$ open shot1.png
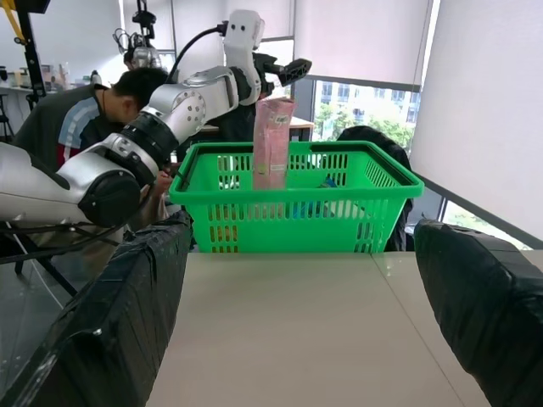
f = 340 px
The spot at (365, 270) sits 21 in from the camera.
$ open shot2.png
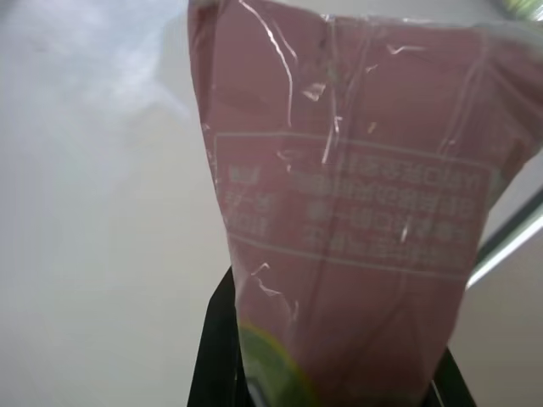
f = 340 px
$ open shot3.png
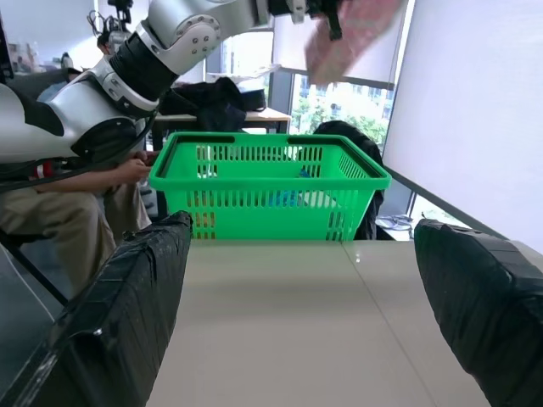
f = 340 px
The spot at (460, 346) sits 3 in from the camera.
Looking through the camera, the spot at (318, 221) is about 23 in away.
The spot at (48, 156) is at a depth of 12 in.
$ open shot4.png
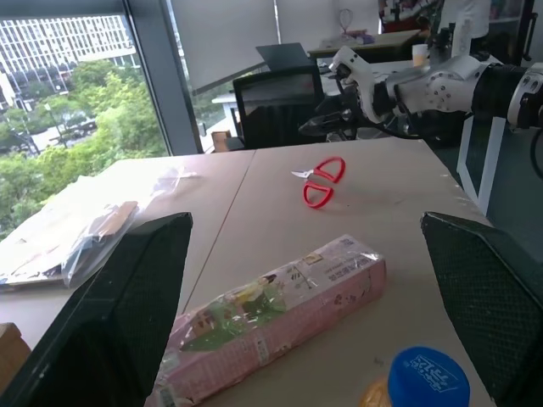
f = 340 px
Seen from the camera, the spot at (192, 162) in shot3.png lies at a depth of 31 in.
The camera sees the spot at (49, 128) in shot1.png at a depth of 42 in.
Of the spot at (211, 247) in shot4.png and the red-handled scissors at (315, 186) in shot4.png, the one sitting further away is the red-handled scissors at (315, 186) in shot4.png.
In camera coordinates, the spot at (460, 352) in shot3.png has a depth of 3 in.
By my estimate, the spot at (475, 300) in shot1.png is 3 in from the camera.
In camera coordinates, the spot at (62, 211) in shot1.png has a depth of 13 in.
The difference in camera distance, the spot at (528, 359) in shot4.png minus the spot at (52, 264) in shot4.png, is -16 in.
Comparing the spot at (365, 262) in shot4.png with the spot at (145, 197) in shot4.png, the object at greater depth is the spot at (145, 197) in shot4.png.
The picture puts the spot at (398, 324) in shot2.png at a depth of 2 in.
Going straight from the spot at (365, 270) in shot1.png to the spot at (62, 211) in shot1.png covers 17 in.
